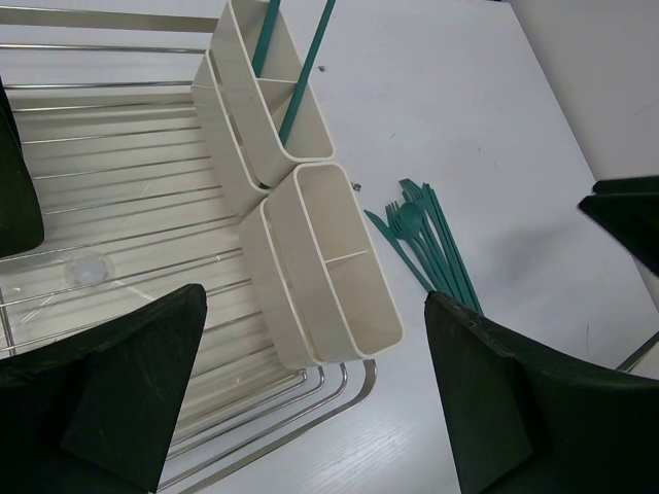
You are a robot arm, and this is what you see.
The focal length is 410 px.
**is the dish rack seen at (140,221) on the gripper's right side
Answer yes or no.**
no

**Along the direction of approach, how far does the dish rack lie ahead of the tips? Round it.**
about 0.17 m

